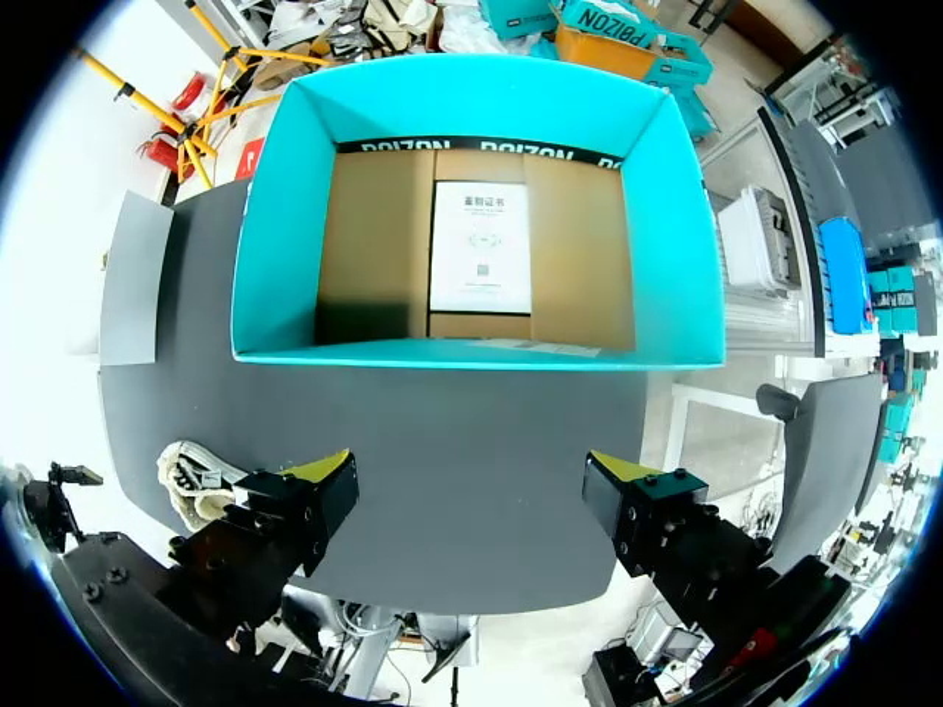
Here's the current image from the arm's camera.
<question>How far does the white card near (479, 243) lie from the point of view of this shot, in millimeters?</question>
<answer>347 millimeters.</answer>
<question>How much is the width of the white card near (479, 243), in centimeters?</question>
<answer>11.3 centimeters.</answer>
